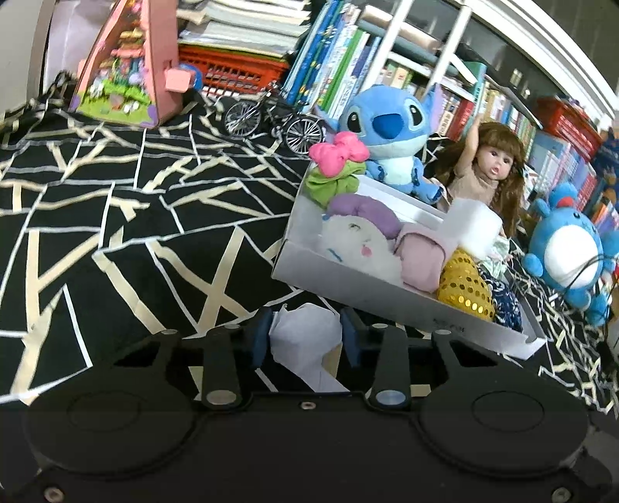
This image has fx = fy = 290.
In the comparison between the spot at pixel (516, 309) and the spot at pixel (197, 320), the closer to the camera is the spot at pixel (197, 320).
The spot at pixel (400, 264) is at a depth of 23.3 cm.
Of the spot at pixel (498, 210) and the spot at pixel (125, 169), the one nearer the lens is the spot at pixel (125, 169).
